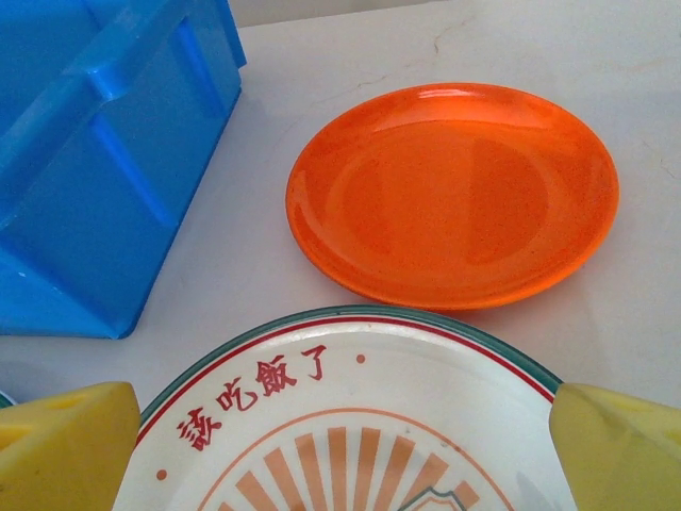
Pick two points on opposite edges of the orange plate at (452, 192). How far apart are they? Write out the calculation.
Actual span ~ 14.7 cm
Edge pixels: (285, 196), (619, 196)
Span in pixels = 619 - 285 = 334 px
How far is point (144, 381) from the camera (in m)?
0.179
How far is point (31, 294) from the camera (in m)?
0.155
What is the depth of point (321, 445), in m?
0.147
